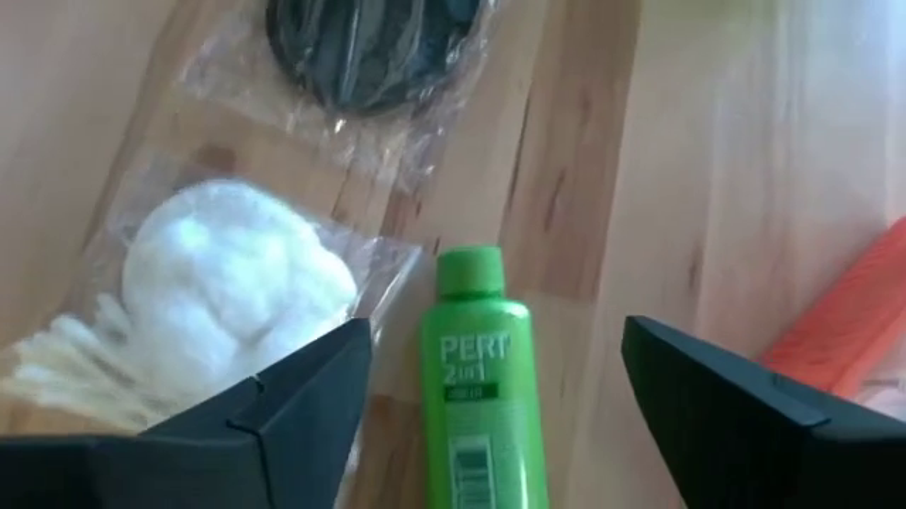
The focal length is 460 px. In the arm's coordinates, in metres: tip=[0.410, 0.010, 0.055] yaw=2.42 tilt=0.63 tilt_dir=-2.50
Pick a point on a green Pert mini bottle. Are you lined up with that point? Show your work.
Green Pert mini bottle: at (479, 383)
Where the gripper would land if it went straight down: (481, 339)
Error right in the picture ≈ -0.001 m
Error up in the picture ≈ -0.013 m
Picture right, in the arm's axes = (cos(yaw), sin(yaw)) = (cos(2.42), sin(2.42)) = (-0.751, 0.661)
Picture up, in the arm's axes = (-sin(yaw), cos(yaw)) = (-0.661, -0.751)
Move = error right × picture right + error up × picture up = -0.001 × (-0.751, 0.661) + (-0.013) × (-0.661, -0.751) = (0.009, 0.009) m
New position = tip + move = (0.410, 0.010) + (0.009, 0.009) = (0.419, 0.019) m
Distance to move = √(0.009² + 0.009²) = 0.013 m
Lined up (within 0.02 m)? 0.013 < 0.02, so yes
